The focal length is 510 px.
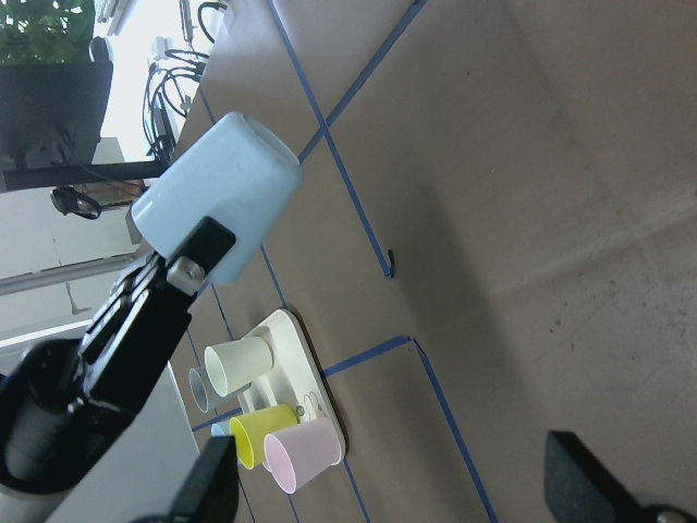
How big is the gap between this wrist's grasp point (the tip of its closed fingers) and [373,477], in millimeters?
523

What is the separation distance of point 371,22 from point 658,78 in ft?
0.848

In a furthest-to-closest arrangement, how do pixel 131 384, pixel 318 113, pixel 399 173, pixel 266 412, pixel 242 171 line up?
pixel 266 412 > pixel 318 113 > pixel 399 173 > pixel 242 171 > pixel 131 384

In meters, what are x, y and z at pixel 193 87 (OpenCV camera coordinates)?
(-0.274, -0.303, 0.882)

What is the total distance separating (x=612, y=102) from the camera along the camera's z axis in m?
0.312

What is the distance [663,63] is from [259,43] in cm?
46.7

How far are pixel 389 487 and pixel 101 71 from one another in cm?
84.5

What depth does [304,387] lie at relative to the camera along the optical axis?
0.726 m

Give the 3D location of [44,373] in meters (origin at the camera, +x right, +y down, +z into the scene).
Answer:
(-0.164, 0.060, 0.271)

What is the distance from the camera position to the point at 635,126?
11.98 inches

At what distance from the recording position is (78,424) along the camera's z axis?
259 mm

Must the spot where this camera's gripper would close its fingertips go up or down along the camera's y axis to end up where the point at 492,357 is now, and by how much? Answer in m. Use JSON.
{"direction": "down", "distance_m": 0.025}

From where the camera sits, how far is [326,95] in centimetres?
53.7

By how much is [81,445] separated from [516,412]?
327mm

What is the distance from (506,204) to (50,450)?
1.095 feet

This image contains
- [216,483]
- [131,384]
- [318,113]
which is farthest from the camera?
[318,113]

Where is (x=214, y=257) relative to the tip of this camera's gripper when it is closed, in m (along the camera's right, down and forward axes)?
(-0.091, -0.060, 0.133)

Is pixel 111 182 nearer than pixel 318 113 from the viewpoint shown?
No

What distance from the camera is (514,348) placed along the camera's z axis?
41.3 cm

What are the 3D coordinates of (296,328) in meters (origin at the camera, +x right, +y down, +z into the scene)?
(-0.073, 0.091, 0.687)

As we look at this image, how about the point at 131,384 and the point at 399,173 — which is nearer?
the point at 131,384

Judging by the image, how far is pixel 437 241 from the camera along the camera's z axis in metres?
0.456

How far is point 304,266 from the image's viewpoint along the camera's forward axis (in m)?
0.651

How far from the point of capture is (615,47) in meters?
0.303

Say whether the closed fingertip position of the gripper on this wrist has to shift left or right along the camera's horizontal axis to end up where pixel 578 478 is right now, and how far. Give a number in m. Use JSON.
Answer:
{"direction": "right", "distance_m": 0.044}

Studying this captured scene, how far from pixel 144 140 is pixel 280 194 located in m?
1.094

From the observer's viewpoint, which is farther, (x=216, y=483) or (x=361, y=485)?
(x=361, y=485)
